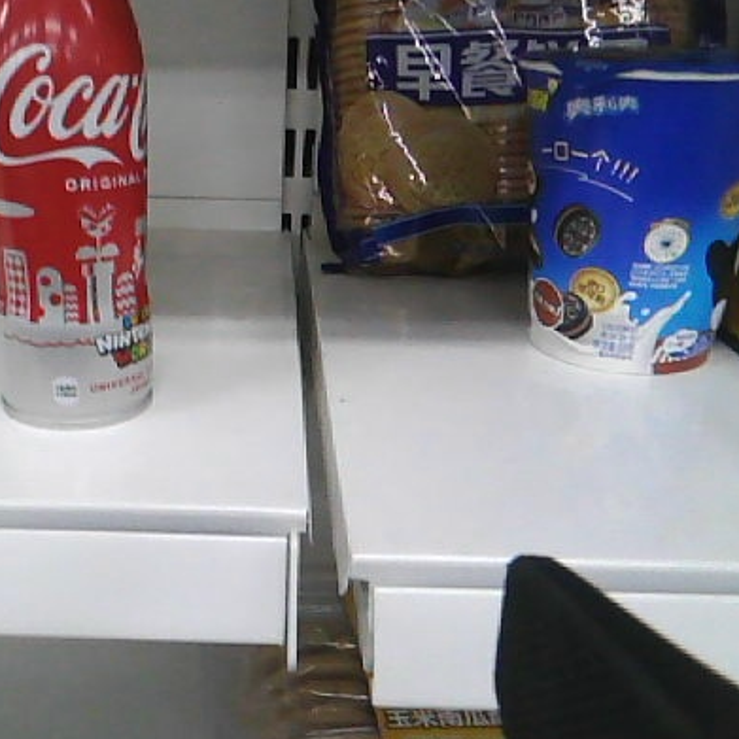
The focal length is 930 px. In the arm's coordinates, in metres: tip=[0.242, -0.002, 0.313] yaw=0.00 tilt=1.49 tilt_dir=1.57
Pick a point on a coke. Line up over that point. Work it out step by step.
Coke: pixel (55, 57)
Spot straight below the gripper: below the picture
Error right in the picture ≈ -0.047 m
Error up in the picture ≈ 0.180 m
Picture right, in the arm's axes = (cos(yaw), sin(yaw)) = (cos(0.00), sin(0.00)) = (1.000, 0.000)
Picture up, in the arm's axes = (-sin(yaw), cos(yaw)) = (0.000, 1.000)
Move = error right × picture right + error up × picture up = -0.047 × (1.000, 0.000) + 0.180 × (0.000, 1.000) = (-0.047, 0.180) m
Goal = tip + move = (0.242, -0.002) + (-0.047, 0.180) = (0.195, 0.178) m
Length of the move = √((-0.047)² + 0.180²) = 0.186 m
Lined up already (within 0.02 m)? 0.186 ≥ 0.02, so no
